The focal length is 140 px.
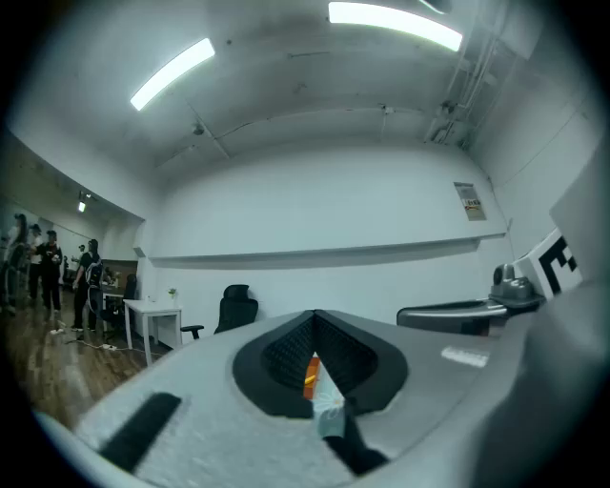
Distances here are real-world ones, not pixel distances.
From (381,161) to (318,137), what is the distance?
2.850 feet

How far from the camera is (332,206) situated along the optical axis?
54.08 inches

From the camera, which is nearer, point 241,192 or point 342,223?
point 342,223

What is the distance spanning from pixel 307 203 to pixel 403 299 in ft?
4.399

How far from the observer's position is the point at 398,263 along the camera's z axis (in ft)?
4.156

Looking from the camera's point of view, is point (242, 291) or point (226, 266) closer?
point (242, 291)

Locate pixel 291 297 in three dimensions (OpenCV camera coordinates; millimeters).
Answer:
(-152, 538, 1354)

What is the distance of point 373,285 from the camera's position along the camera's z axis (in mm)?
1260

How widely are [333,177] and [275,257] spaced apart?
105.7cm

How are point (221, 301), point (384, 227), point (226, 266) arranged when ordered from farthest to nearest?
1. point (226, 266)
2. point (221, 301)
3. point (384, 227)

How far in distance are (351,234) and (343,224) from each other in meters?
0.123

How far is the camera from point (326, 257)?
1.404 m

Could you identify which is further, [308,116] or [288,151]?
[288,151]

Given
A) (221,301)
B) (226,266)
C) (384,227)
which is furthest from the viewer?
(226,266)

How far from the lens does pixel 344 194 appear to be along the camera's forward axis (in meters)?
1.385

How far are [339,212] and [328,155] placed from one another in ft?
2.567

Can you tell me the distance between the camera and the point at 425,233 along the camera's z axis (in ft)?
3.757

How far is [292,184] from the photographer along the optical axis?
1526 mm

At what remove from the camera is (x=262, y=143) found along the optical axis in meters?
1.713

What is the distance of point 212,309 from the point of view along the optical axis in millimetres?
1447

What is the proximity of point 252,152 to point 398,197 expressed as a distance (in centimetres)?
199.7

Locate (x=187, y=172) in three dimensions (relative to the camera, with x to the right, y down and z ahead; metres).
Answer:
(-2.186, -1.306, 2.029)

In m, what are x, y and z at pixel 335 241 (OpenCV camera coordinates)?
(0.263, -0.014, 1.277)
